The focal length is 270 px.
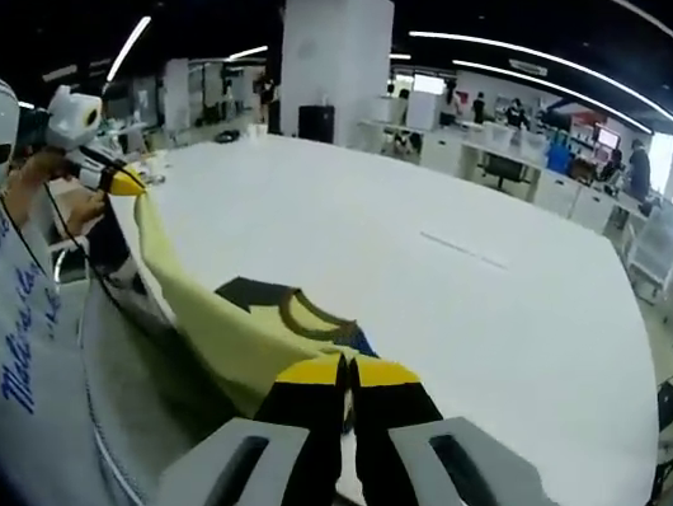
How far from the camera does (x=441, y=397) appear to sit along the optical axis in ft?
1.01

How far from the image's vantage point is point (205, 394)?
0.30 metres

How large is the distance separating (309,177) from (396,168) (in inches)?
16.18

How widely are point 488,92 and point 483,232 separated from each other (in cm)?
618.7

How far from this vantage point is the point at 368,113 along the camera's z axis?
292.8 centimetres

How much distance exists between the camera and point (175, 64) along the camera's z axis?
3794 mm

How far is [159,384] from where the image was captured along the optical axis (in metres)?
0.29

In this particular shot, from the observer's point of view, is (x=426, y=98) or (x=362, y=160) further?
(x=426, y=98)

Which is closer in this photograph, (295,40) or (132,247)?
(132,247)

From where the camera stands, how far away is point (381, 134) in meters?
3.28

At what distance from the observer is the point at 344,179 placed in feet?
3.21

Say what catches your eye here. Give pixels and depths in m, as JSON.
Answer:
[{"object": "white square pillar", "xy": [335, 60], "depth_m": 2.411}]

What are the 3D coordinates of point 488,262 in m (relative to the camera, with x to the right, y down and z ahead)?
(0.362, 0.027, 0.572)

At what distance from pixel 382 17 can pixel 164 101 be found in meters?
4.48

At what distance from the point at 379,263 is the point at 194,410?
43.9cm

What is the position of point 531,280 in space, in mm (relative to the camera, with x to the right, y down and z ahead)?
(457, 71, 512)

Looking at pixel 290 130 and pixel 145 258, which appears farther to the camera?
pixel 290 130

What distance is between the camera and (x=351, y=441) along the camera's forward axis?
259 mm
